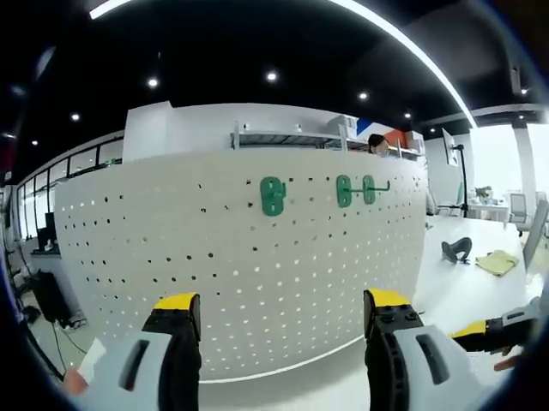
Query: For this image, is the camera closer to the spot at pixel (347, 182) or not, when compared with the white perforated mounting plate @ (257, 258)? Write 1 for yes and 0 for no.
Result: 0
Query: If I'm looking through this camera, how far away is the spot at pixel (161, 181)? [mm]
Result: 166mm.
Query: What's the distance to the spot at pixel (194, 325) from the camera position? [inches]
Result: 2.9in.
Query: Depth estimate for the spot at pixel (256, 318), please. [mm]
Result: 213mm.
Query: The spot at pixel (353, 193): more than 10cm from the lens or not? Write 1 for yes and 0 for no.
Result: 1
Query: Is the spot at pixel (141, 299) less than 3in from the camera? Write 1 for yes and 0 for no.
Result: 0
